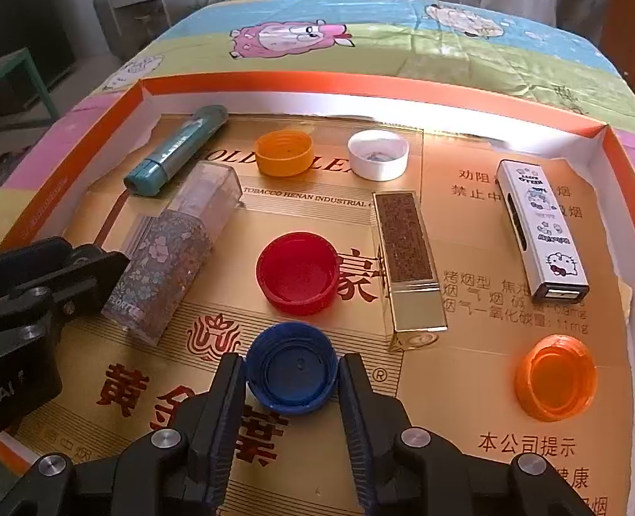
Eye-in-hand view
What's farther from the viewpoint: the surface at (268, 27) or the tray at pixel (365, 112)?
surface at (268, 27)
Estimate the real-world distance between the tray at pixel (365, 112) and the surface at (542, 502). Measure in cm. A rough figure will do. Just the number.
21
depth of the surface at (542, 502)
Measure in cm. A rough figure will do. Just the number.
5
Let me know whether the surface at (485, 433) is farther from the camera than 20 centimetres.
No
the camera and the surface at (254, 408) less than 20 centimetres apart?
Yes
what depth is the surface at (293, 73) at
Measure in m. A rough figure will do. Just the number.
0.20
